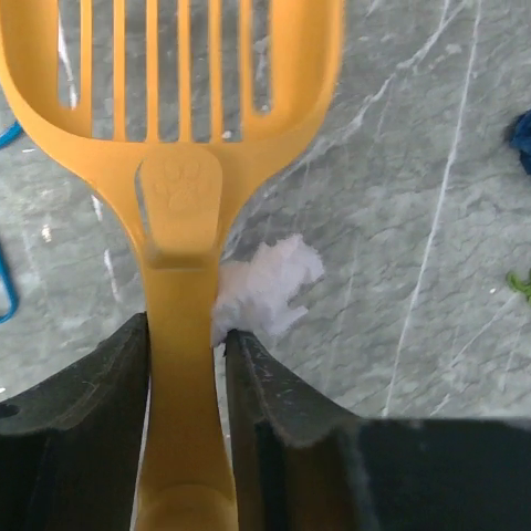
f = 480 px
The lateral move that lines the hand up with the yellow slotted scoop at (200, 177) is 0.4cm to the right.
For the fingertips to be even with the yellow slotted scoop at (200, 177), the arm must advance 1.0cm.
